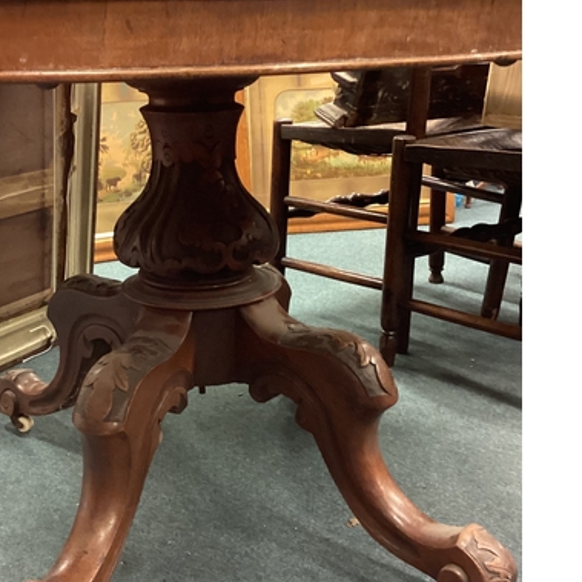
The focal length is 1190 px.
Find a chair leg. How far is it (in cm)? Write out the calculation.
Pixel: (400, 254)
Endpoints: (392, 364), (406, 137)
Size in the image = sqrt((406 - 392)**2 + (364 - 137)**2) = 227 px
Real size ~ 40.6 cm
Depth = focal length * real size / size in the image = 1190 * 40.6 / 227 = 212.8 cm
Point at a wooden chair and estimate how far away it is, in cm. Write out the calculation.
Pixel: (466, 241)
Endpoints: (392, 364), (484, 128)
Size in the image = sqrt((484 - 392)**2 + (364 - 128)**2) = 253 px
Real size ~ 44.4 cm
Depth = focal length * real size / size in the image = 1190 * 44.4 / 253 = 208.8 cm
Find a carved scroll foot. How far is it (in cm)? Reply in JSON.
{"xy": [105, 490], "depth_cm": 142.1}
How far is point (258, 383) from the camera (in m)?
1.59
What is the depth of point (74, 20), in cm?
99.7
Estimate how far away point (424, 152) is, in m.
2.01
